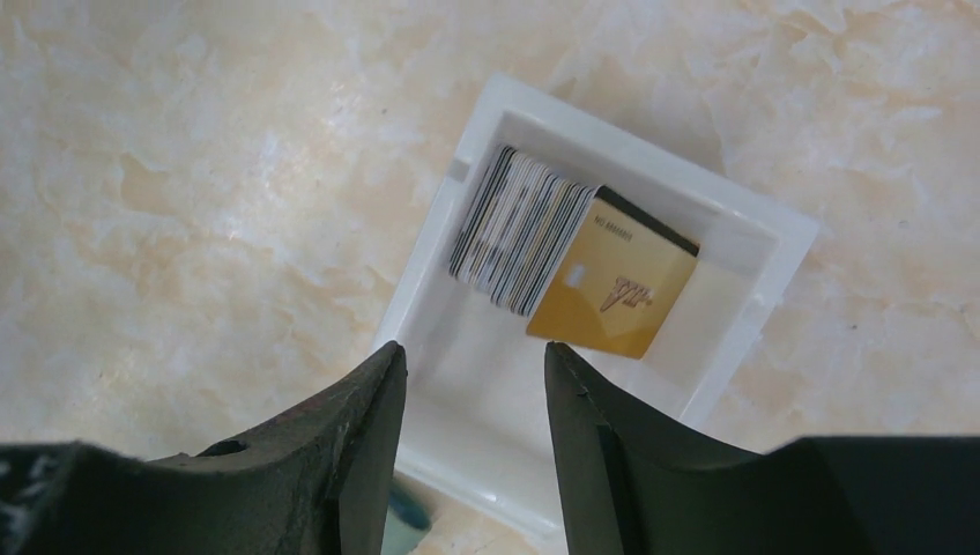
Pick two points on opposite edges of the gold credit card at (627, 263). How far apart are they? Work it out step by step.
True span ≈ 5.7 cm
Edge pixels: (584, 347), (651, 217)
Span in the image = √((651 - 584)² + (347 - 217)²) = 146 px
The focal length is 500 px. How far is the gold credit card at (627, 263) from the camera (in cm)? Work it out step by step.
Distance = focal length · true span / span in the image = 500 · 5.7 / 146 = 19.5 cm
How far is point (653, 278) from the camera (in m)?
0.206
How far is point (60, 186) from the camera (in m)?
0.281
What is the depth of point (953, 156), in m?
0.220
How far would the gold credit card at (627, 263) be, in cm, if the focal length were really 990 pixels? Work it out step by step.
Distance = focal length · true span / span in the image = 990 · 5.7 / 146 = 38.7 cm
